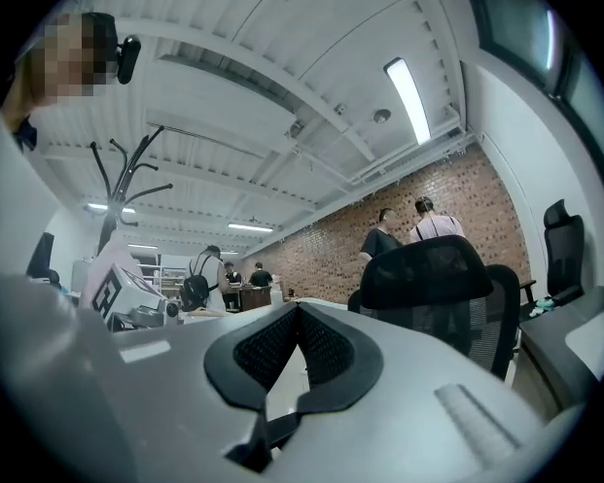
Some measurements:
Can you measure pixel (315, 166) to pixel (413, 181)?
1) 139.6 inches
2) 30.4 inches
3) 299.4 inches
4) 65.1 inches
4
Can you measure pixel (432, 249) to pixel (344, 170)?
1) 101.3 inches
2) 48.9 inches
1
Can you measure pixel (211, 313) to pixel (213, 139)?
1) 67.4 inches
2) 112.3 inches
1
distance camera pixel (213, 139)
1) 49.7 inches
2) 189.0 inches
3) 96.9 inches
1
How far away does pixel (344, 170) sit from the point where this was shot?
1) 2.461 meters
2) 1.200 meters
1
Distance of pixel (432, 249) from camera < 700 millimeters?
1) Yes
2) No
1
